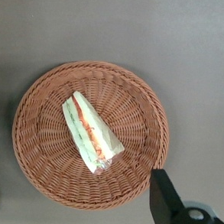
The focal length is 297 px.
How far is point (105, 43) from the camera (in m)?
0.579
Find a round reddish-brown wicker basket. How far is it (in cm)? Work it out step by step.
Location: (39, 154)
Endpoints: (11, 135), (168, 135)
Size in the image = 168 − 11 = 157 px
Actual size ≈ 29.2 cm
Depth = focal length × actual size ÷ size in the image = 297 × 29.2 ÷ 157 = 55.2 cm
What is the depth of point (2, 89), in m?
0.599
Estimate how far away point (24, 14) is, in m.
0.573
